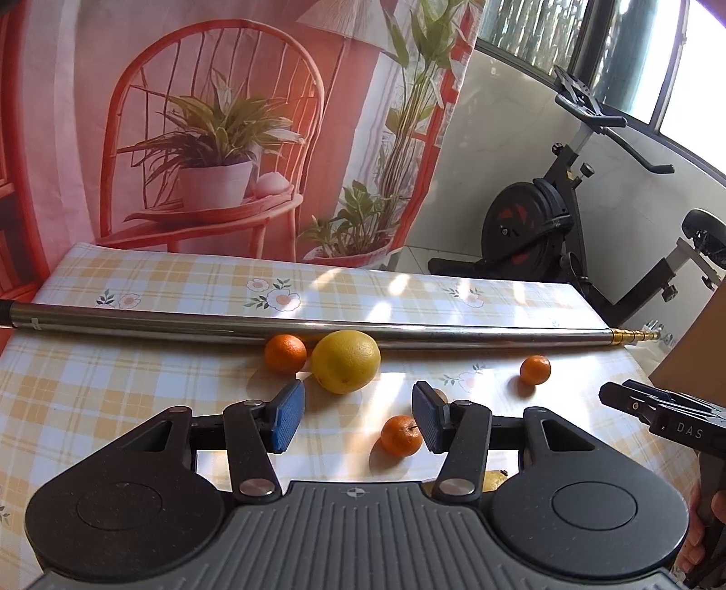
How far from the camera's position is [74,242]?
14.80 inches

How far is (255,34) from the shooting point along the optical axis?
376mm

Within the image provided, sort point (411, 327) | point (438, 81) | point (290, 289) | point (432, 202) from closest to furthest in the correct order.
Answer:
point (411, 327) < point (290, 289) < point (438, 81) < point (432, 202)

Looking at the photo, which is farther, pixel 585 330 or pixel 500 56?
pixel 500 56

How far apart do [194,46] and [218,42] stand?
3.8cm

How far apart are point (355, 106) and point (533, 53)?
1276 mm

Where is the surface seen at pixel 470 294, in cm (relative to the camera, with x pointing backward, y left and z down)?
(-48.9, -17.0, -1.9)

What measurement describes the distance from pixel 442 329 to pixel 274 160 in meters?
0.444

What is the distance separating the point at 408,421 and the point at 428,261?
1340 millimetres

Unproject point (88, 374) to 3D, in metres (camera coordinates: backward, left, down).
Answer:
(-0.234, 0.244, 0.061)

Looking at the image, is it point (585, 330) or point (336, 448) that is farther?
point (585, 330)

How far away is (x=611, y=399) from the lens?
0.199m

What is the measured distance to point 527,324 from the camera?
46.2cm

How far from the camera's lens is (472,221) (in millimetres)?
1531

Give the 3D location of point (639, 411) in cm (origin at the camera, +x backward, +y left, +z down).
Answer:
(-17.4, -20.6, 7.6)

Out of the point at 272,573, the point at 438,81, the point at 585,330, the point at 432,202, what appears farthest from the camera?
the point at 432,202

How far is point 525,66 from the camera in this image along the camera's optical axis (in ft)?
3.630

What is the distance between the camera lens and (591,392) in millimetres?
373

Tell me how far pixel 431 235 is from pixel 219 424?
5.158 ft

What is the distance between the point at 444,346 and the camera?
1.195ft

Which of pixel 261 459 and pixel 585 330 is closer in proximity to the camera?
pixel 261 459

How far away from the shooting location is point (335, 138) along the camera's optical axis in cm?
65.5

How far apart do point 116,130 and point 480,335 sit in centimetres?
55.3
